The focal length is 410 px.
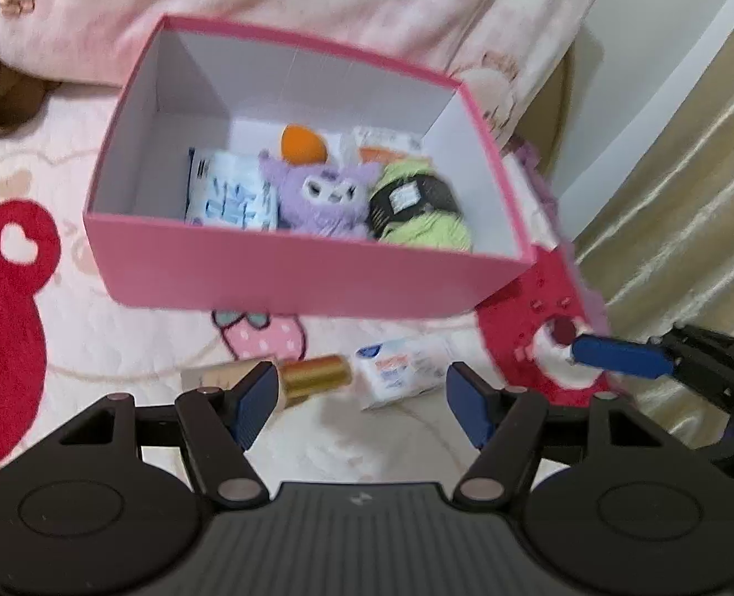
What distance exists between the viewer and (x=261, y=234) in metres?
0.196

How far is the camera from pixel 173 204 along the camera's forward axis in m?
0.298

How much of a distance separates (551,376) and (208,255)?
0.326 metres

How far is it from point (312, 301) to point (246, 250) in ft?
0.276

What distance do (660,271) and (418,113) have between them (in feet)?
1.833

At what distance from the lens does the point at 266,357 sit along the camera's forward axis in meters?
0.270

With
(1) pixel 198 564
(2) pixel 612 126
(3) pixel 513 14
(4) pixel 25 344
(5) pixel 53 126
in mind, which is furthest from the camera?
(2) pixel 612 126

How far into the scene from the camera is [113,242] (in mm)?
181

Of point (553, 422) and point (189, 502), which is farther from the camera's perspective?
point (553, 422)

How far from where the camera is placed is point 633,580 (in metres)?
0.036

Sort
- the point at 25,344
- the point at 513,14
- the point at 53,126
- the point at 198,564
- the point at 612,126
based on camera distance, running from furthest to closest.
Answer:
the point at 612,126 > the point at 513,14 > the point at 53,126 > the point at 25,344 > the point at 198,564

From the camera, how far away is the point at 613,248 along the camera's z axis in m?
0.661

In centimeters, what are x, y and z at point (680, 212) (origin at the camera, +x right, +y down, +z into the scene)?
(55.0, -14.1, 55.8)

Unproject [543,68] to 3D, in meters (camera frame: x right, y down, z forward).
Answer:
(0.206, -0.263, 0.392)

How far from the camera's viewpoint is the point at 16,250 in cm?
22.7

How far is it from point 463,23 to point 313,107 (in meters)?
0.176

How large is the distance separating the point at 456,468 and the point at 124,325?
26.5 centimetres

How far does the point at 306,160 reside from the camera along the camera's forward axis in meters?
0.339

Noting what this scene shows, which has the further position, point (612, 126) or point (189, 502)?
point (612, 126)

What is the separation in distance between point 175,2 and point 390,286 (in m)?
0.300

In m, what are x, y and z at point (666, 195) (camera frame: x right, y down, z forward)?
(0.515, -0.168, 0.556)

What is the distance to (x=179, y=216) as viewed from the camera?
29.5 centimetres

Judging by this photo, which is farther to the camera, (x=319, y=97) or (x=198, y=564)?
(x=319, y=97)
